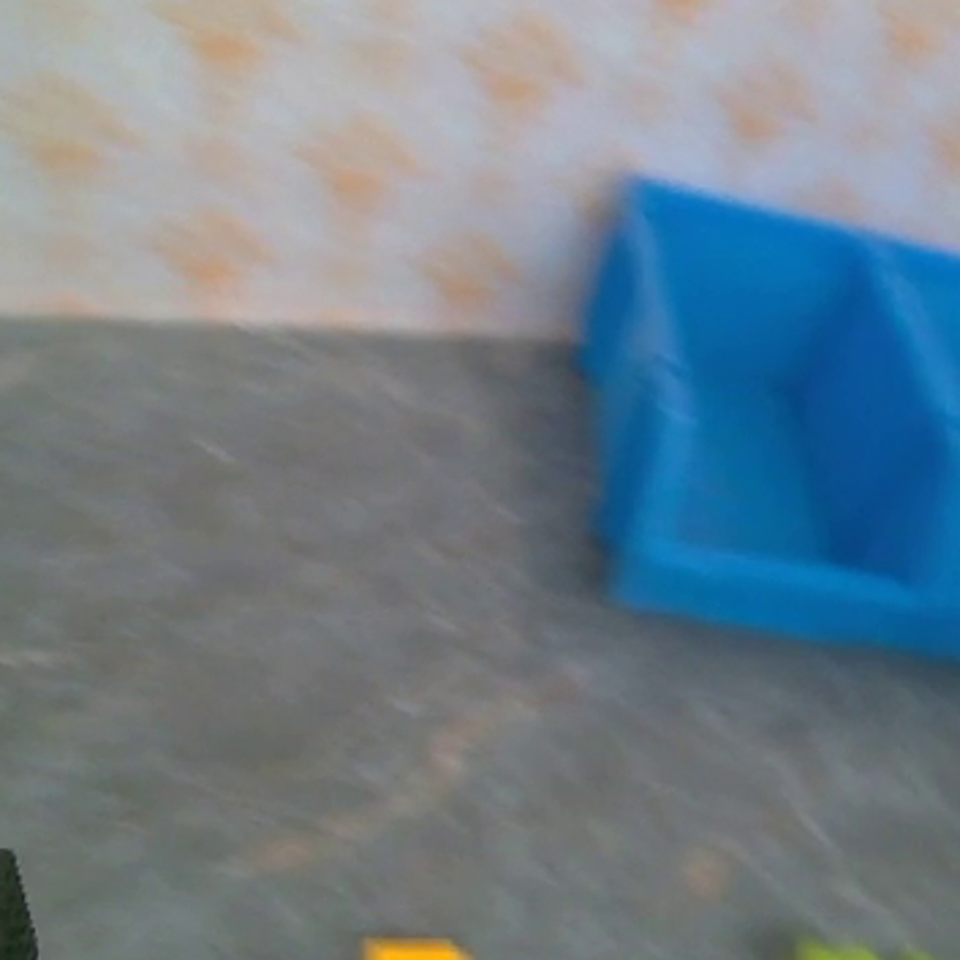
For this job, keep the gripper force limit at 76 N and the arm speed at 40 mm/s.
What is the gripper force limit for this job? The gripper force limit is 76 N.
Would the gripper still be short of the bin at (901, 613) after advancing 10 inches in the direction it points? Return a boolean. true
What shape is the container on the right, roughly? Roughly rectangular
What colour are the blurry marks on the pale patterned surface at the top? The marks are orange.
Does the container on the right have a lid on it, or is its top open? Open, with no lid
